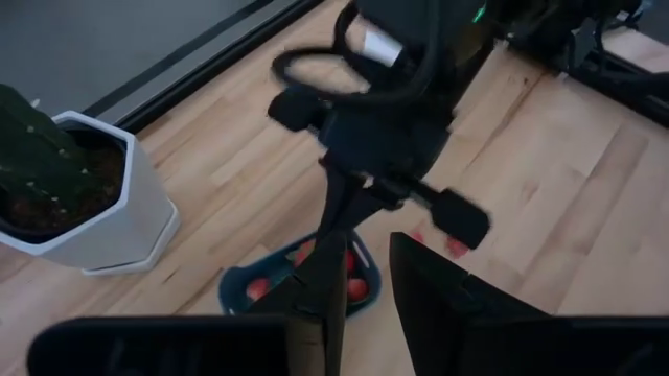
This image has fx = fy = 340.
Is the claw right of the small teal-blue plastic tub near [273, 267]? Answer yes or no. Yes.
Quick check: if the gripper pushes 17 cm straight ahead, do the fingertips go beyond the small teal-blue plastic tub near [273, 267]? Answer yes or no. No.
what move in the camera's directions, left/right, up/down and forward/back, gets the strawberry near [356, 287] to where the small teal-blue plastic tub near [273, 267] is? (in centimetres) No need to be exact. left 9, then up 2, then forward 1
